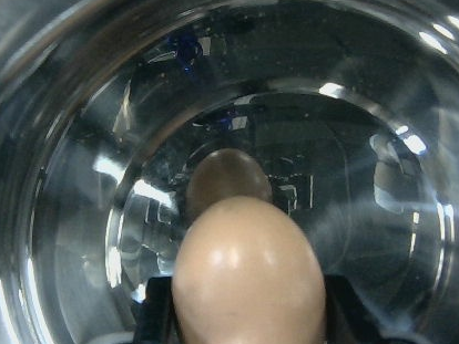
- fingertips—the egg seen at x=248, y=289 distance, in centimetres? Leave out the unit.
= 3.0
